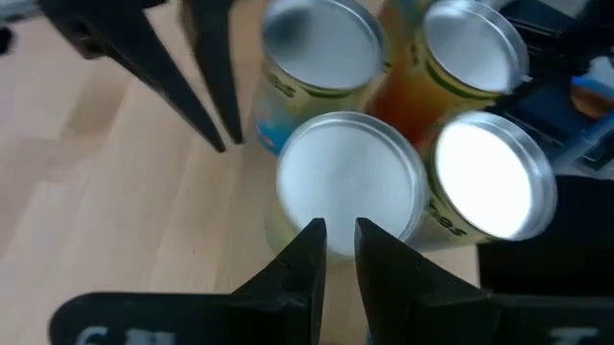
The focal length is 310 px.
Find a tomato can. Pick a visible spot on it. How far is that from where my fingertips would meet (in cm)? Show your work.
Where the fingertips would meet: pixel (338, 229), depth ≈ 11.0 cm
Tomato can: pixel (322, 38), depth ≈ 16.7 cm
Forward = object depth − fingertip depth = 16.7 − 11.0 = 5.7 cm
Right of the fingertips ≈ -0.3 cm
Down from the fingertips ≈ -9.3 cm
Distance = √(forward² + right² + down²) = √(5.7² + (-0.3)² + (-9.3)²) = 10.9 cm
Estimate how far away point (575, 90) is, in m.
0.934
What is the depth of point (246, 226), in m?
0.360
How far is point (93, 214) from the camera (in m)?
0.331
